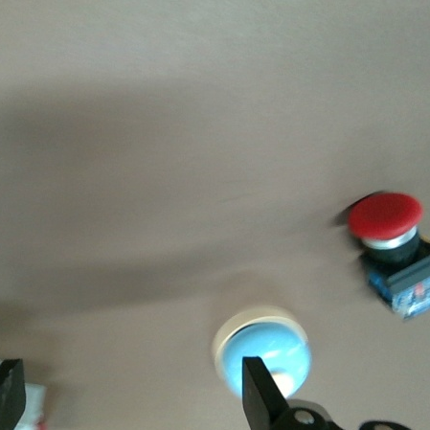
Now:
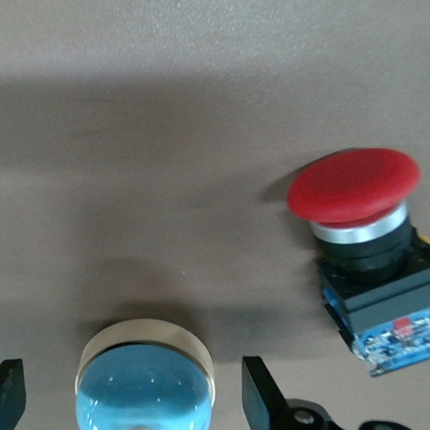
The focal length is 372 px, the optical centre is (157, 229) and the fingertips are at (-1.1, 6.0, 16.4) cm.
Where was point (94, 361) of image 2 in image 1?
[233, 337]
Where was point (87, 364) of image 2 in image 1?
[225, 341]
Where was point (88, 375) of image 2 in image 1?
[230, 346]
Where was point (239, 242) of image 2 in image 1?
[315, 252]
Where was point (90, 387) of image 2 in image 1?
[233, 352]
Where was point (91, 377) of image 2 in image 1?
[233, 347]
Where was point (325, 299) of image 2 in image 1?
[368, 279]
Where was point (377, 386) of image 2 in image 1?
[407, 327]
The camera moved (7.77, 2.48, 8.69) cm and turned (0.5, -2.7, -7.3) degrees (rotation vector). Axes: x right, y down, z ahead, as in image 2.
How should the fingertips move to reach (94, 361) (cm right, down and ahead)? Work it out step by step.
Match in image 1: (233, 337)
Lens distortion: small
With the camera's turn undone = (233, 337) rotated by (-0.5, 2.7, 7.3) degrees = (237, 352)
Shift in x = 237 − 94 = 143 px
Pixels from centre = 237 − 157 = 80 px
Depth = (focal length × move right − pixels from centre × move ahead) ÷ shift = (372 × 7.77 − 80 × 8.69) ÷ 143 = (2890.44 − 695.2) ÷ 143 = 2195.24 ÷ 143 = 15.4 cm
Right of the camera = (x − centre x) × depth ÷ focal length = (94 − 157) × 15.4 ÷ 372 = -2.6 cm
Down from the camera = (y − centre y) × depth ÷ focal length = (361 − 229) × 15.4 ÷ 372 = 5.5 cm
From the fingertips = (right, down, depth) − fingertips = (-2.6, 5.5, 15.4) − (-1.1, 6.0, 16.4) = (-1.5, -0.5, -1.0) cm
Between the fingers? yes
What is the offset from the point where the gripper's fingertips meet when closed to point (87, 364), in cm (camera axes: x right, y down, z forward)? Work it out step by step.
Match in image 1: (225, 341)
Lens distortion: small
With the camera's turn undone = (225, 341) rotated by (-0.5, 2.7, 7.3) degrees = (228, 355)
Shift in x = 228 − 87 = 141 px
Pixels from centre = 228 − 157 = 71 px
Depth = (focal length × move right − pixels from centre × move ahead) ÷ shift = (372 × 7.77 − 71 × 8.69) ÷ 141 = (2890.44 − 616.99) ÷ 141 = 2273.45 ÷ 141 = 16.1 cm
Right of the camera = (x − centre x) × depth ÷ focal length = (87 − 157) × 16.1 ÷ 372 = -3.0 cm
Down from the camera = (y − centre y) × depth ÷ focal length = (364 − 229) × 16.1 ÷ 372 = 5.8 cm
From the fingertips = (right, down, depth) − fingertips = (-3.0, 5.8, 16.1) − (-1.1, 6.0, 16.4) = (-1.9, -0.2, -0.3) cm
Between the fingers? yes
